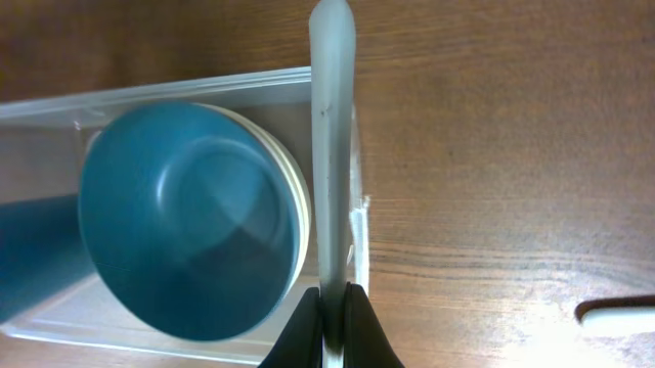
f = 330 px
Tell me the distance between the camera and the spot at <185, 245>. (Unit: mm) 291
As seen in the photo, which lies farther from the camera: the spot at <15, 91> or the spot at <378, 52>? spot at <15, 91>
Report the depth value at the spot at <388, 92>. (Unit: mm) 263
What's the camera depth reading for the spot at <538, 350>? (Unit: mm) 273
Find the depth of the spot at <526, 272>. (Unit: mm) 264
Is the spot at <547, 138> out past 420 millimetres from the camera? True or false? false
